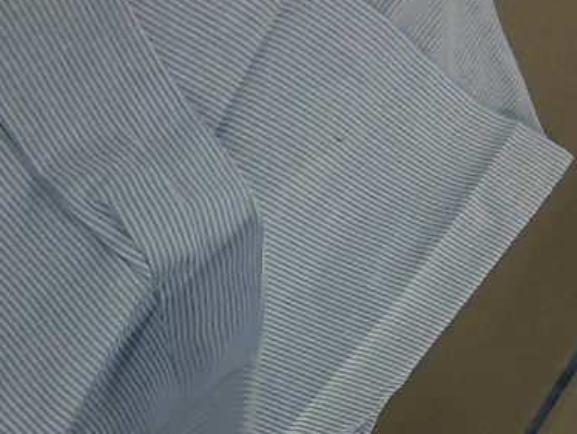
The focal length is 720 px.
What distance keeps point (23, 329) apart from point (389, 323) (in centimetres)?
17.5

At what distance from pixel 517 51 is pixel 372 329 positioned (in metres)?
0.162

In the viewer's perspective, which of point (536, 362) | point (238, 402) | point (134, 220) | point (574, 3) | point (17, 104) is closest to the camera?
point (17, 104)

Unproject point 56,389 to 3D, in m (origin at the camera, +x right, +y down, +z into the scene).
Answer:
(-0.089, 0.066, 0.267)

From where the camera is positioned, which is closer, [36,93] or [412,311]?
[36,93]

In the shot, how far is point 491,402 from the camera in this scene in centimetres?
42.1

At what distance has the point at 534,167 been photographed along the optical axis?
386mm

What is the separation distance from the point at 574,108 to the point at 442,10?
11.6 cm

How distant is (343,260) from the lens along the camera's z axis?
1.103 ft

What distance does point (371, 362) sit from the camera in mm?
351

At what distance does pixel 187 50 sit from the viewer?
28.1 cm

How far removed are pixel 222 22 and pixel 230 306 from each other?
0.374 ft

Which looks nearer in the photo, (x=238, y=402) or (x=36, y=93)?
(x=36, y=93)

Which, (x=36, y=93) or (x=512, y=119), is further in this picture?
(x=512, y=119)

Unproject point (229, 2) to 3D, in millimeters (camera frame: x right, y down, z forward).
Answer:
(-23, -83, 287)

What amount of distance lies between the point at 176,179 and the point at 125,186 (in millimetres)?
21

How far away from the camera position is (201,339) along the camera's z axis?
0.294 m

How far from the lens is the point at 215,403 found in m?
0.300

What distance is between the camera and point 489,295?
0.404m

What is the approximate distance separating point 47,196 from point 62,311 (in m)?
0.044

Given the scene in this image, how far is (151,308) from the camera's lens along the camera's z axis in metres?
0.285

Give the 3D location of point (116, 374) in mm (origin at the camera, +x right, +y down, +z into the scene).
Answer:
(-69, 63, 281)

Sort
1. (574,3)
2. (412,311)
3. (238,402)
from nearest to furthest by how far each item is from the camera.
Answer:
1. (238,402)
2. (412,311)
3. (574,3)
